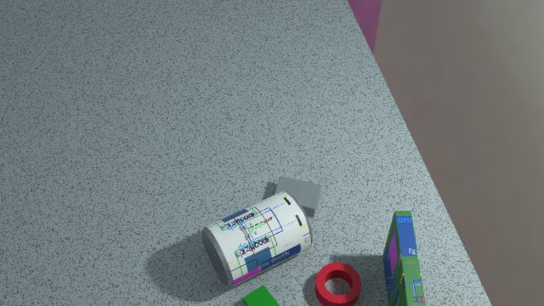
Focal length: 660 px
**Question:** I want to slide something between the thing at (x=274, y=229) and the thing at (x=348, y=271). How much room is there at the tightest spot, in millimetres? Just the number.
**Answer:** 27

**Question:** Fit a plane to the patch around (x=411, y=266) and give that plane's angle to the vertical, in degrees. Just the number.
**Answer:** 90

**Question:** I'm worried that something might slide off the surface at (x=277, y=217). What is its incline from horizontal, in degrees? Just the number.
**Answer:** 11

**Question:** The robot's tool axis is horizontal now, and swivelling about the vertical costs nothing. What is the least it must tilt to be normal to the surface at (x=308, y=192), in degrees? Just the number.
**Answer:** 90

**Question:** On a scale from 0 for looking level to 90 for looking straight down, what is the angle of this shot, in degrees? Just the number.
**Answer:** 51

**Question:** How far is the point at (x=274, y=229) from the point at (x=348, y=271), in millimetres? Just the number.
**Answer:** 101

